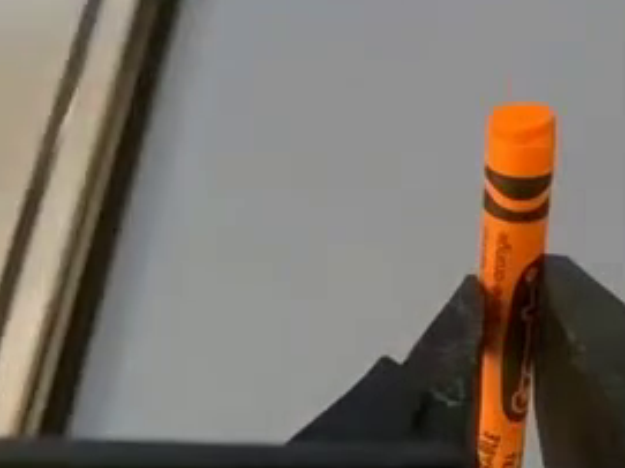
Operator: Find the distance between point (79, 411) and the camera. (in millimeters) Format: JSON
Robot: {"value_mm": 403}
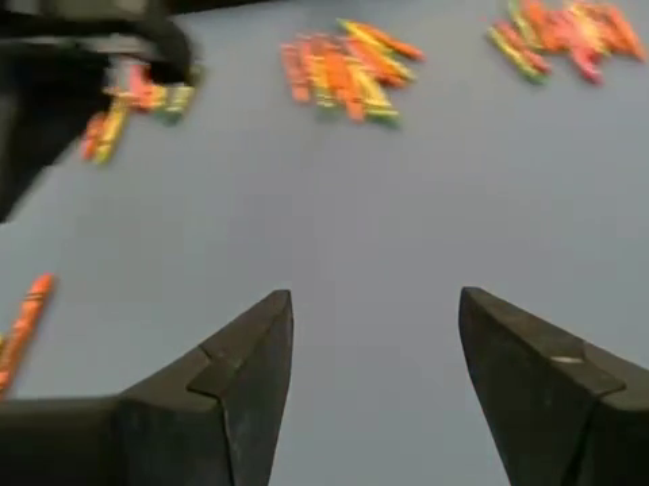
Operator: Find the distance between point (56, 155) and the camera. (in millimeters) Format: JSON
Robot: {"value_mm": 210}
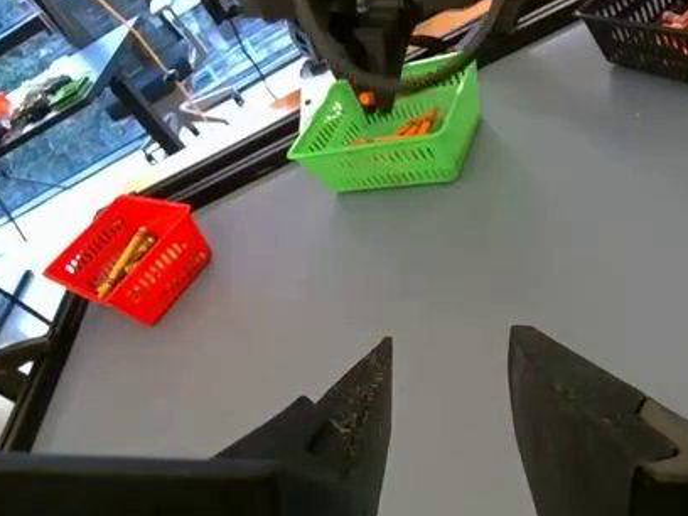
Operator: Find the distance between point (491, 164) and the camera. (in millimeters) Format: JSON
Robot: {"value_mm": 429}
